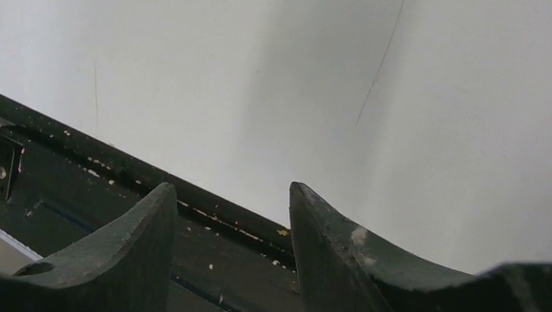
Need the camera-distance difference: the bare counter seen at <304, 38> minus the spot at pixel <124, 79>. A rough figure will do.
roughly -63 millimeters
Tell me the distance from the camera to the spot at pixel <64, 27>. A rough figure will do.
roughly 395 millimeters
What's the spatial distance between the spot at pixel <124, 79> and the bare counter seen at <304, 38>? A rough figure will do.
roughly 177 millimeters
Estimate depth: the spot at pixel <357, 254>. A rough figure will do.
roughly 85 millimeters
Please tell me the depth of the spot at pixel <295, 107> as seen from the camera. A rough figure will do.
roughly 319 millimeters
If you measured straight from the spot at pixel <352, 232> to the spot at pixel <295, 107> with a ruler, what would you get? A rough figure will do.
roughly 227 millimeters
